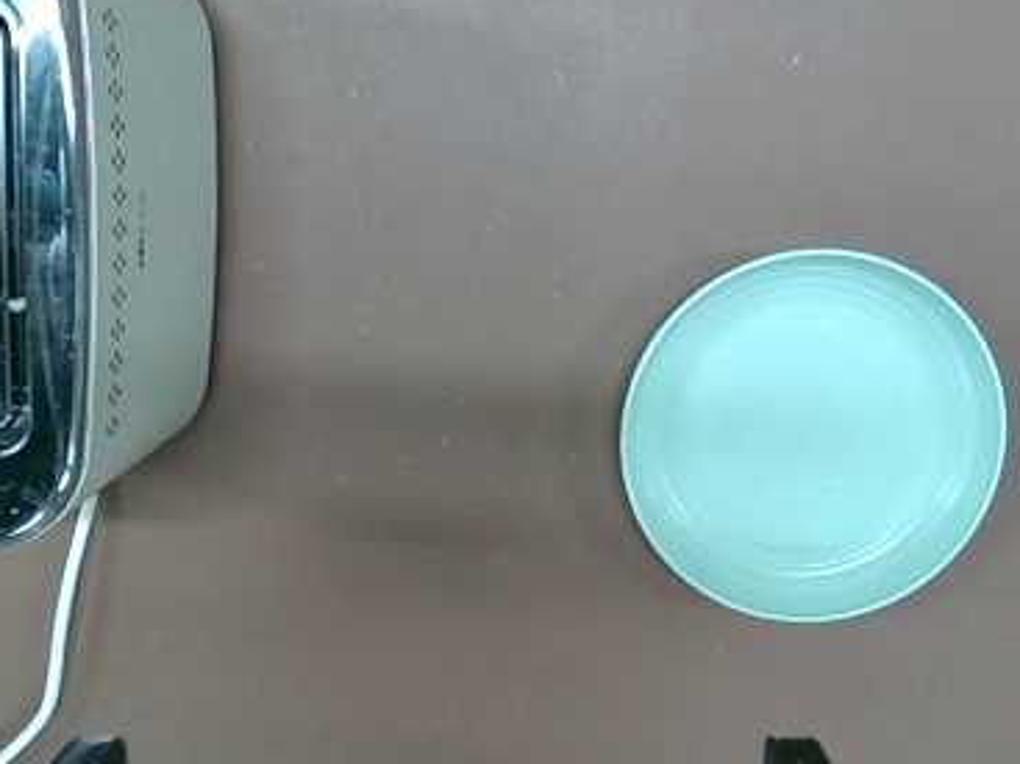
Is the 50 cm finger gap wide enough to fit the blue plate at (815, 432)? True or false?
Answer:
true
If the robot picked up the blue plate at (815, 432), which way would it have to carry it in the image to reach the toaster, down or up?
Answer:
up
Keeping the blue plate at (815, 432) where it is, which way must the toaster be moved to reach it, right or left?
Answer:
right
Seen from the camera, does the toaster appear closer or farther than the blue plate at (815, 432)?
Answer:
closer
